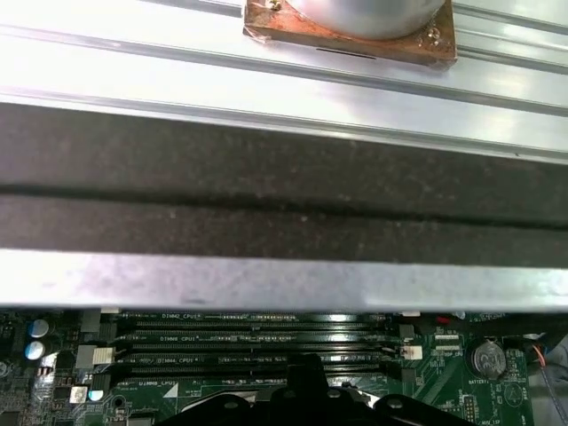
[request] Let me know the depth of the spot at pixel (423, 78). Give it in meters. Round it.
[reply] 0.26 m
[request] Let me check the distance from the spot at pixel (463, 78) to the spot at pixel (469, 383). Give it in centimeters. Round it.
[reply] 22 cm
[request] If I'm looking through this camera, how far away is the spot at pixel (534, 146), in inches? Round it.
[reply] 11 in
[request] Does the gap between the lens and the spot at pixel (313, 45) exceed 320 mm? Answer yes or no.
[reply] no
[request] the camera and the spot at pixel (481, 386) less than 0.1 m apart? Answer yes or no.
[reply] no
